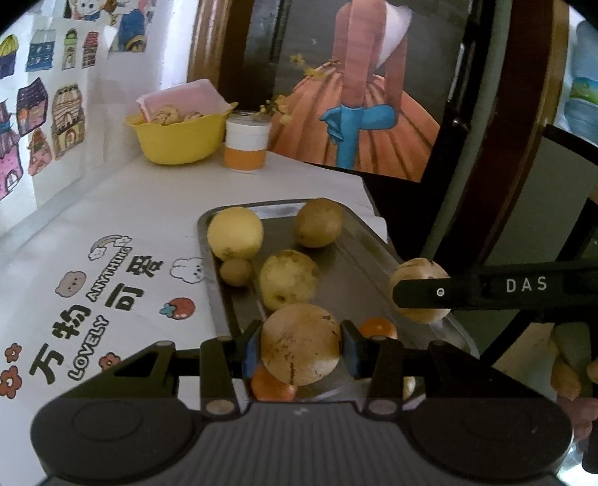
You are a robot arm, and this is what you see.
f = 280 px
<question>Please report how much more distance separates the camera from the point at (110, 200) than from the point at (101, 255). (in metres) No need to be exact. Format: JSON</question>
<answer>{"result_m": 0.09}</answer>
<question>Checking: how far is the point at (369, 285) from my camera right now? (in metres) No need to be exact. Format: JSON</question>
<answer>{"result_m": 0.28}</answer>
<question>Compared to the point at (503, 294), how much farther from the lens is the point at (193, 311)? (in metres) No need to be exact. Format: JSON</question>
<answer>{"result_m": 0.12}</answer>
